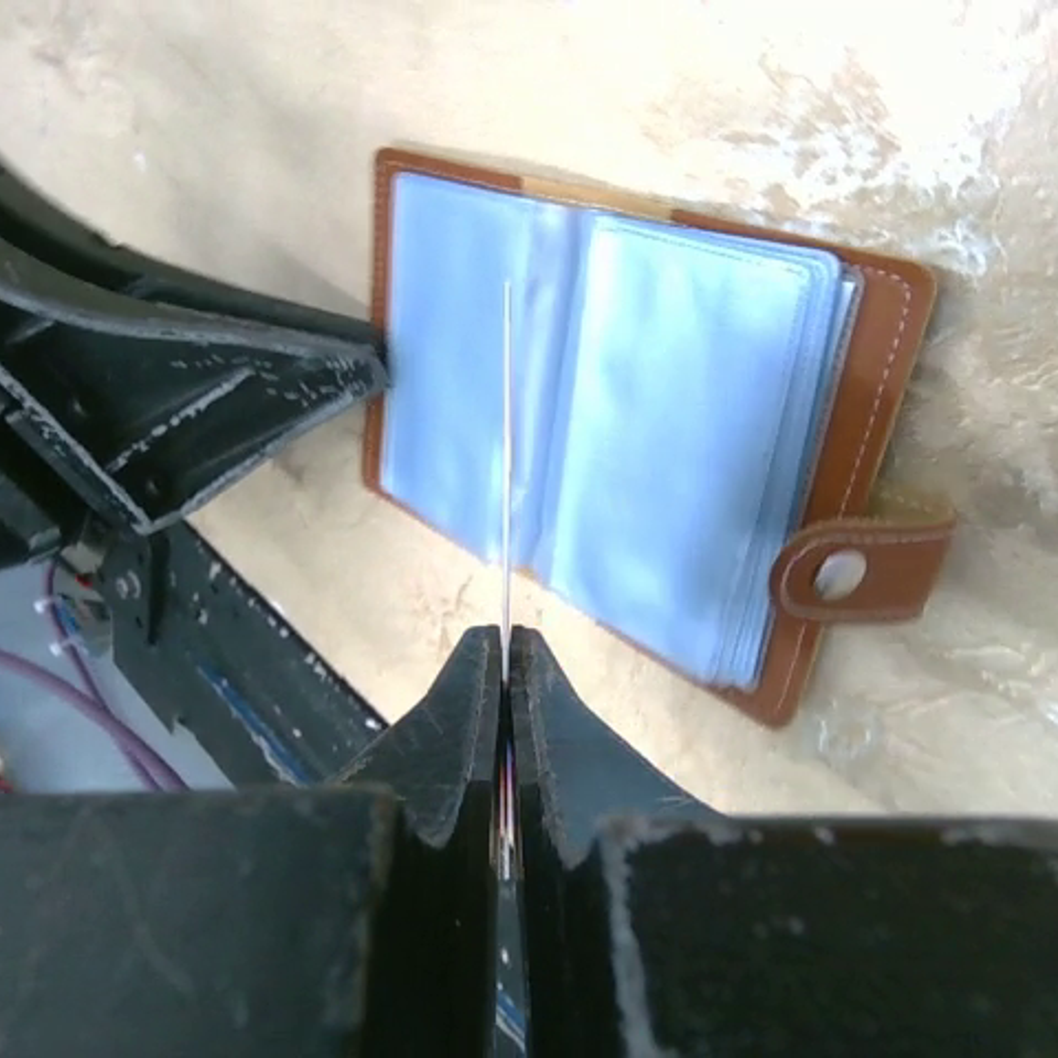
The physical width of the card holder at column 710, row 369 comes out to 0.097 m.
